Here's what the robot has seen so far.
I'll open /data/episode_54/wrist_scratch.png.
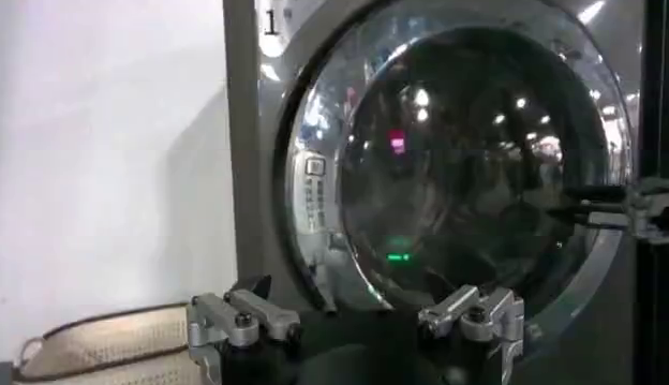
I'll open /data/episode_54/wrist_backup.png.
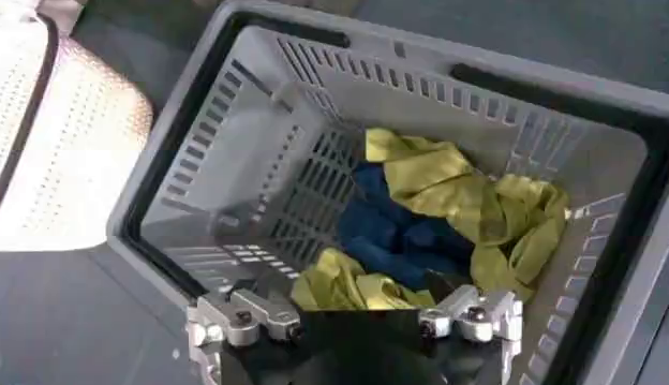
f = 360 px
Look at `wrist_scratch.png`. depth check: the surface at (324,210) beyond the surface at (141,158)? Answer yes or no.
No
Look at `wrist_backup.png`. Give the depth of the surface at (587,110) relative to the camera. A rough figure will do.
9 inches
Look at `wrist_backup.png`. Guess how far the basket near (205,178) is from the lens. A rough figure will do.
17 inches
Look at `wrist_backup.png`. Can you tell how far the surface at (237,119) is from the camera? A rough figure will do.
17 inches
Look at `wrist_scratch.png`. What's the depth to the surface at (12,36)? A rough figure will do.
45 inches
